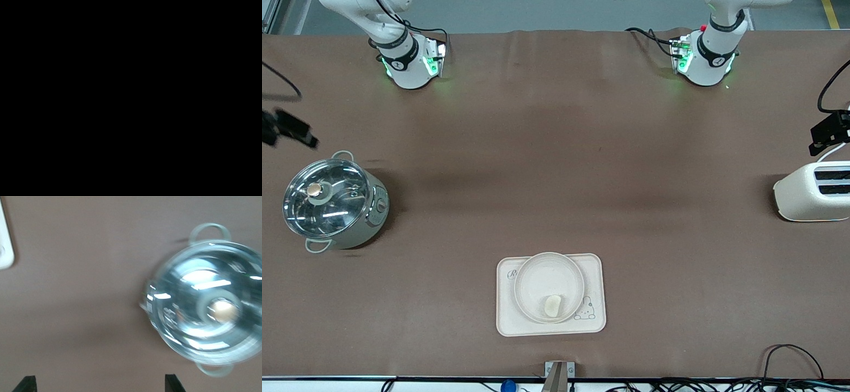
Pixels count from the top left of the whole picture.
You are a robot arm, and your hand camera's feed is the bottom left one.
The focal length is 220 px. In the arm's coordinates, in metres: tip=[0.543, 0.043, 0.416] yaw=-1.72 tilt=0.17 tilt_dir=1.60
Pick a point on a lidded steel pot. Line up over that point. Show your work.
Lidded steel pot: pixel (215, 310)
Going straight down, the gripper lands at: (136, 299)
Error right in the image ≈ 0.148 m
Error up in the image ≈ 0.007 m (measured in the arm's xy plane; from this camera angle, the point appears below the landing spot)
Image right, in the arm's axes = (cos(yaw), sin(yaw)) = (cos(-1.72), sin(-1.72)) = (-0.149, -0.989)
Image up, in the arm's axes = (-sin(yaw), cos(yaw)) = (0.989, -0.149)
Move = error right × image right + error up × image up = 0.148 × (-0.149, -0.989) + 0.007 × (0.989, -0.149) = (-0.015, -0.147) m
Goal = tip + move = (0.543, 0.043) + (-0.015, -0.147) = (0.528, -0.104) m
Length of the move = √((-0.015)² + (-0.147)²) = 0.148 m
Lined up before the move (within 0.02 m)? 0.148 ≥ 0.02, so no
